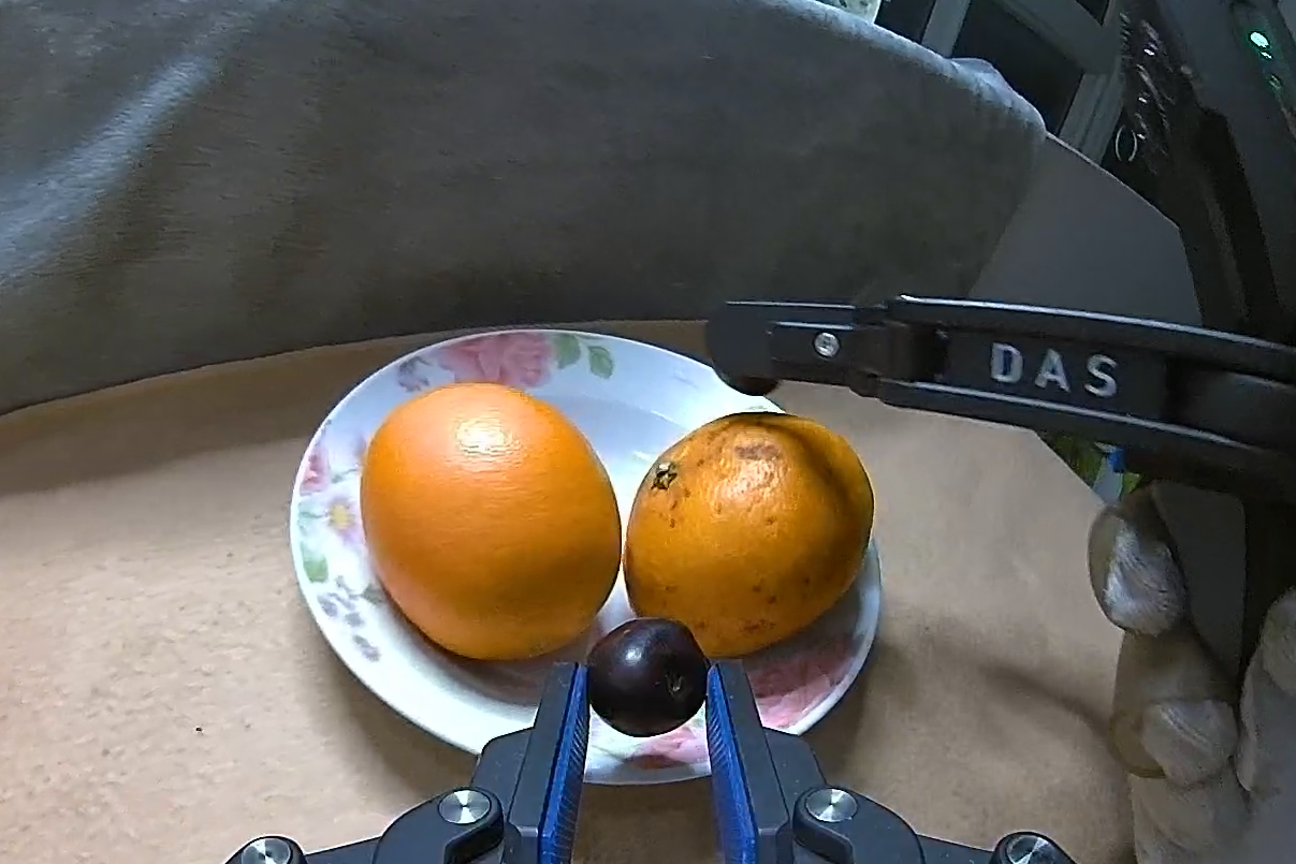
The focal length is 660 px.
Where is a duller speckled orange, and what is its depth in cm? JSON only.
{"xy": [747, 531], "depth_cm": 15.4}
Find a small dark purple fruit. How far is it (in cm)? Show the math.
Location: (649, 674)
Endpoints: (587, 678), (707, 678)
Span in the image = 707 - 587 = 120 px
Physical span ≈ 2.2 cm
Depth = focal length * physical span / span in the image = 660 * 2.2 / 120 = 12.1 cm
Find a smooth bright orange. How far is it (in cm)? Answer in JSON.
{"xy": [489, 521], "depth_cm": 14.2}
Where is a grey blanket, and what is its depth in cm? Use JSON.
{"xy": [337, 142], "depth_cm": 17.4}
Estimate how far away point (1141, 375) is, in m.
0.073
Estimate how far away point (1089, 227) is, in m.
0.415
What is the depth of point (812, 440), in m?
0.167
